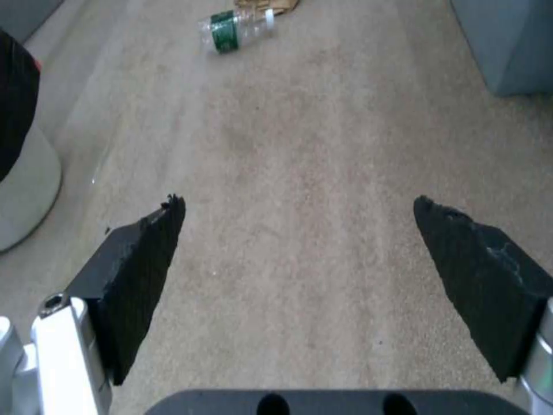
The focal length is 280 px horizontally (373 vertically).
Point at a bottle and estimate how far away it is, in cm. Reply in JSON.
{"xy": [227, 30], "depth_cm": 63.4}
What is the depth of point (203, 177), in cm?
50.7
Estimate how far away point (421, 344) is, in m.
0.326
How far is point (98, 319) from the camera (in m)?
0.068
